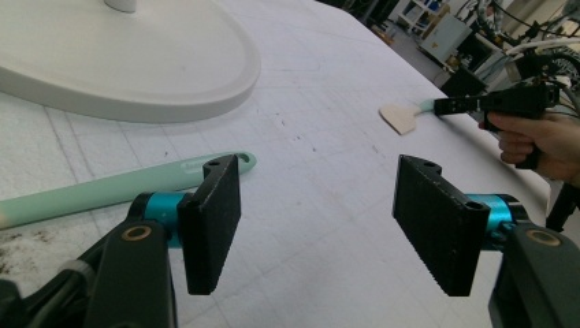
Input: Looking at this photo, what's the depth of the surface at [267, 283]? (Unit: centimetres)
Output: 13 cm.
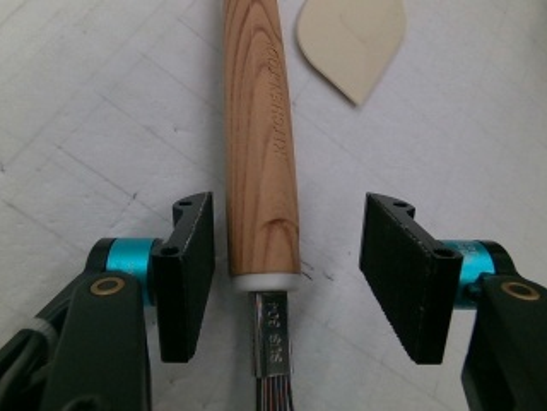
Input: Looking at this photo, what's the depth of the whisk at [258, 172]? (Unit: centimetres)
Output: 10 cm.
